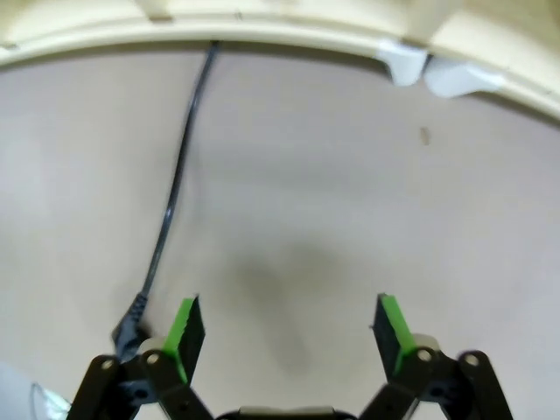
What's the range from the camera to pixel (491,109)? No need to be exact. 24cm
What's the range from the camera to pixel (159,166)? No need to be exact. 26cm
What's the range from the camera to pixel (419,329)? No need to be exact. 26cm
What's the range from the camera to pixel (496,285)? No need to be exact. 25cm
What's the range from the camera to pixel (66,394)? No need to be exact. 29cm
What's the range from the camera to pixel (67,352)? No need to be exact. 28cm
